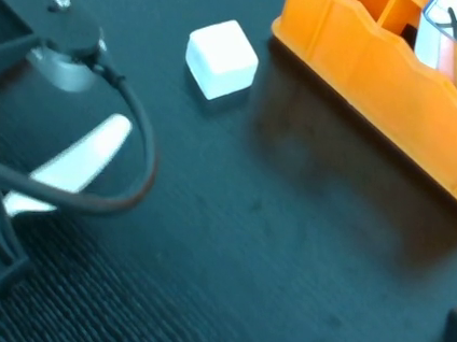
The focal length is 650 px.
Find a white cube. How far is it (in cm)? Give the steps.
Pixel: (221, 58)
Opposite edges: (207, 27), (235, 92)
Size in pixels = √((235 - 207)² + (92 - 27)²) = 71 px
True size ≈ 4.5 cm
Distance from the camera = focal length × true size / size in pixels = 650 × 4.5 / 71 = 41.2 cm
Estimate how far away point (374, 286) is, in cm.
38.4
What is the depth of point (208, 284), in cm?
36.7
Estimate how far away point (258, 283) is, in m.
0.373
